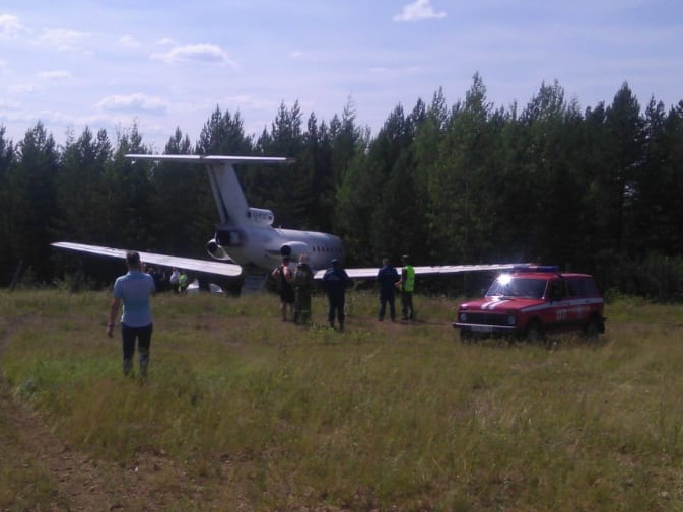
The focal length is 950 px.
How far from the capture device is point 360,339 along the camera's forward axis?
19.2 metres

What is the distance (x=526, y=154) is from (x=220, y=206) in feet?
63.2

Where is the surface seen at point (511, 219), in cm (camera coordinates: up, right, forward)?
(176, 819, 4574)

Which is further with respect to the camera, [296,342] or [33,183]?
[33,183]

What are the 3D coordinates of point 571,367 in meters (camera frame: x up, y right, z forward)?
(-1.73, 3.58, 14.79)

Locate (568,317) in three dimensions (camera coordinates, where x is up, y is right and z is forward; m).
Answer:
(-1.32, 4.83, 20.25)

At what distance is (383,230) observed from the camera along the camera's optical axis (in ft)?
154

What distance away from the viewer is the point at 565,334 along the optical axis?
2023cm

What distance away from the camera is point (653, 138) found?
1950 inches

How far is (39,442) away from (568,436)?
16.0ft

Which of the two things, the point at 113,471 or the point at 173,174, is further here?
the point at 173,174

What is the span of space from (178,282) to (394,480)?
28.7 metres

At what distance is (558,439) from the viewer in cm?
877

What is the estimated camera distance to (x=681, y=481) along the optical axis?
7832 mm

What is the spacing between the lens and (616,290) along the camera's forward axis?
38.9 meters

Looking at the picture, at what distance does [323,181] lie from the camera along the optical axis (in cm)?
5871

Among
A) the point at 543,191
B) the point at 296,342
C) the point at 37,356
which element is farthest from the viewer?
the point at 543,191

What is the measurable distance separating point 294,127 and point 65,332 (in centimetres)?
4585

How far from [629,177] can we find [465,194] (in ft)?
31.9

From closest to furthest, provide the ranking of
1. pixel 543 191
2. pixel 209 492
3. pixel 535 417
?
pixel 209 492, pixel 535 417, pixel 543 191

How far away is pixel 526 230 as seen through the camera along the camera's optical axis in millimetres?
46182

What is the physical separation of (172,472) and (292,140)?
53.6 m
